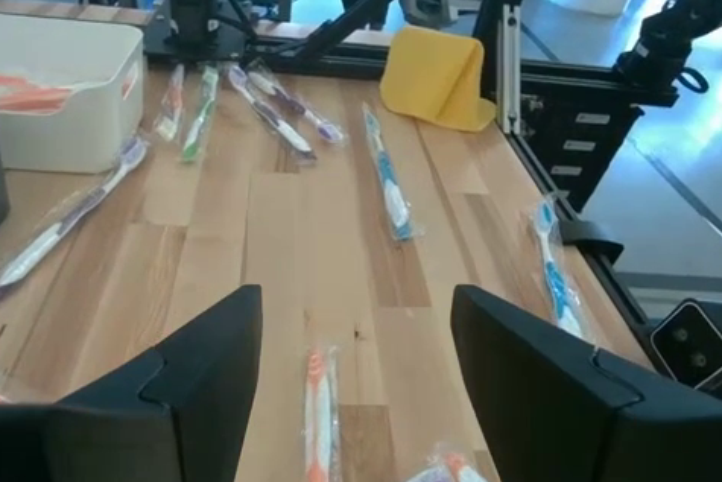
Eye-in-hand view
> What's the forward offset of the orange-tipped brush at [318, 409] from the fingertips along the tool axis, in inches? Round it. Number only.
5
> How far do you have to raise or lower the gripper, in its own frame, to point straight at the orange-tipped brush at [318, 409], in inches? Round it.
5 down
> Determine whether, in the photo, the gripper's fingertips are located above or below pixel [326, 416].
above
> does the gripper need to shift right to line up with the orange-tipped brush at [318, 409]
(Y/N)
N
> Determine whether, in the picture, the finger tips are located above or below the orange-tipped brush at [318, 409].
above
